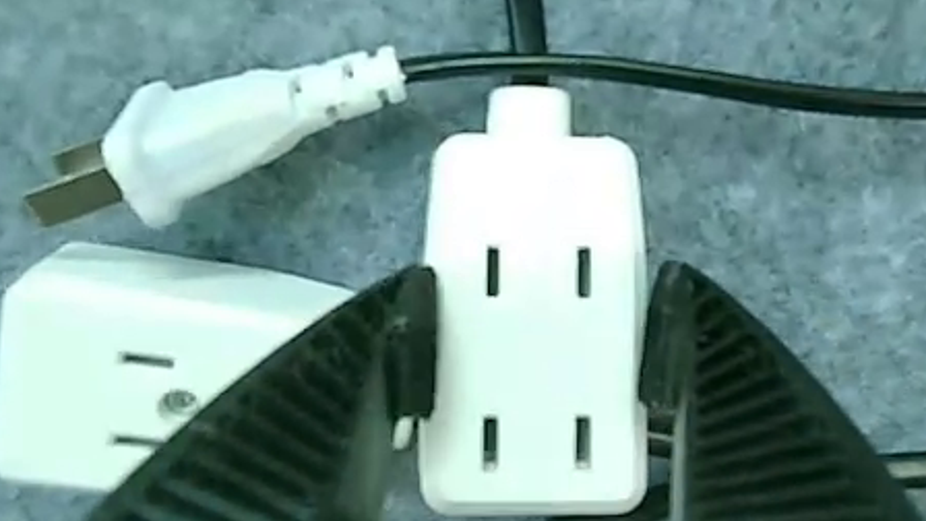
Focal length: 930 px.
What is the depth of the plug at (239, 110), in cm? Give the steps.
Physical size: about 5.0 cm
Edge pixels: (37, 217), (352, 51)
Size in pixels = sqrt((352 - 37)^2 + (217 - 51)^2) = 356 px
Depth = focal length * physical size / size in pixels = 930 * 5.0 / 356 = 13.1 cm
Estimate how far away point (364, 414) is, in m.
0.098
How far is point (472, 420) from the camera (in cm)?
12.1
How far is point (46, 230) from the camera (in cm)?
14.7
